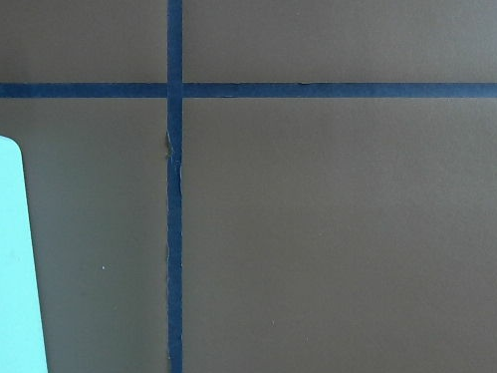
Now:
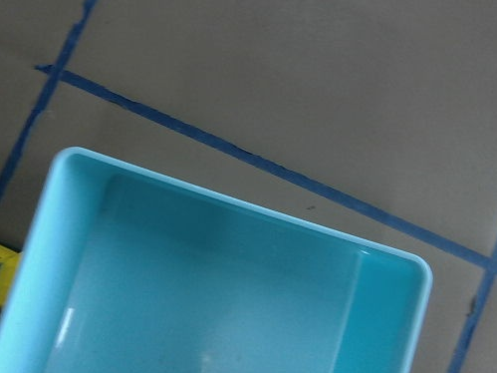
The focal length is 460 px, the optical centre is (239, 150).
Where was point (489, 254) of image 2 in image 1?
[166, 80]
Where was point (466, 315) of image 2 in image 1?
[167, 158]
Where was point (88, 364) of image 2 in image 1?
out of view
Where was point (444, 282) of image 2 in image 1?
[127, 133]
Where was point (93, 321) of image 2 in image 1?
out of view
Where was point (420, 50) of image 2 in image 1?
out of view
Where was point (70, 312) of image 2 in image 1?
out of view
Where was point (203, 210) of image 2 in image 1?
out of view
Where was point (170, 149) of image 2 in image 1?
out of view
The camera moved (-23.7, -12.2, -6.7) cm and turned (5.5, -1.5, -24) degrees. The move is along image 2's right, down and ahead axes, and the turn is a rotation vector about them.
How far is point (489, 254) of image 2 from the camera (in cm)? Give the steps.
Match in image 1: (166, 80)
Lens distortion: small
Corrected for the turn = (166, 80) rotated by (-5.5, 1.5, 24) degrees = (204, 103)
Disparity in x = 204 − 489 = -285 px
Pixels from centre = 204 − 239 = -35 px
Depth = (focal length × move right − pixels from centre × move ahead) ÷ disparity = (460 × (-23.7) − (-35) × (-6.7)) ÷ (-285) = (-10902 − 234.5) ÷ (-285) = -11136.5 ÷ (-285) = 39.1 cm
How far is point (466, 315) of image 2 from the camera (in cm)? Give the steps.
Match in image 1: (167, 158)
Lens distortion: small
Corrected for the turn = (167, 158) rotated by (-5.5, 1.5, 24) degrees = (173, 173)
Disparity in x = 173 − 466 = -293 px
Pixels from centre = 173 − 239 = -66 px
Depth = (focal length × move right − pixels from centre × move ahead) ÷ disparity = (460 × (-23.7) − (-66) × (-6.7)) ÷ (-293) = (-10902 − 442.2) ÷ (-293) = -11344.2 ÷ (-293) = 38.7 cm
